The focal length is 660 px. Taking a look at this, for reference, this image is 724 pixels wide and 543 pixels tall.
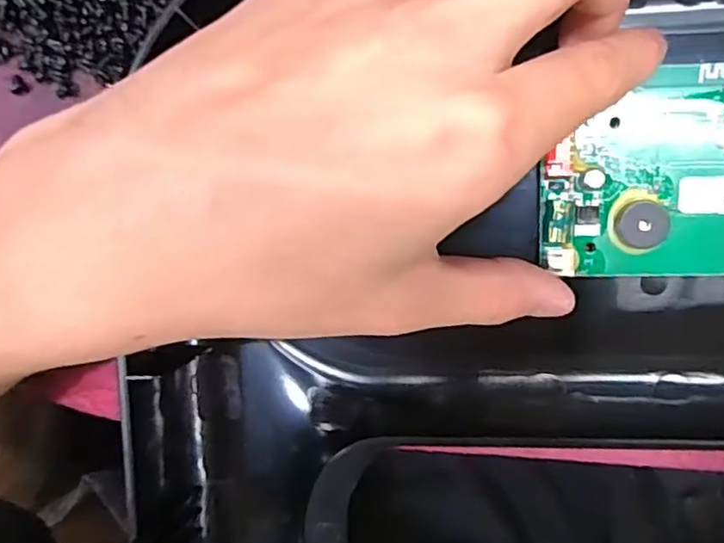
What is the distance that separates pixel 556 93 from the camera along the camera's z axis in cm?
14.2

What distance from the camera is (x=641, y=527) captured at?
380 mm

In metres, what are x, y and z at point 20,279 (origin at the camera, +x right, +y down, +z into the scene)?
(-0.068, 0.002, 0.136)

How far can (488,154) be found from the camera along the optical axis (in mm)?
131

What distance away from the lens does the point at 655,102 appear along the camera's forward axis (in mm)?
186

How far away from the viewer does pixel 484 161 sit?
13.2 cm

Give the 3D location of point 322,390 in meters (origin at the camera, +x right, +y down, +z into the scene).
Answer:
(-0.012, 0.038, 0.211)

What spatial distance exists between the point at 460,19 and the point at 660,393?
0.426 feet

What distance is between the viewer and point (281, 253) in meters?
0.133

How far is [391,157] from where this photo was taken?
0.129m

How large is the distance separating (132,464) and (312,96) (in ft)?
0.375

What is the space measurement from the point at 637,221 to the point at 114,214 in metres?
0.137

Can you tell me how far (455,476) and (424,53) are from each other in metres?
0.283

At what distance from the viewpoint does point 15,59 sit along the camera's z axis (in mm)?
217

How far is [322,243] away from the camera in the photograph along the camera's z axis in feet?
0.437

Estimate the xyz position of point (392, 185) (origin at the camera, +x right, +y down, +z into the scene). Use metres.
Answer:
(0.006, -0.017, 0.131)
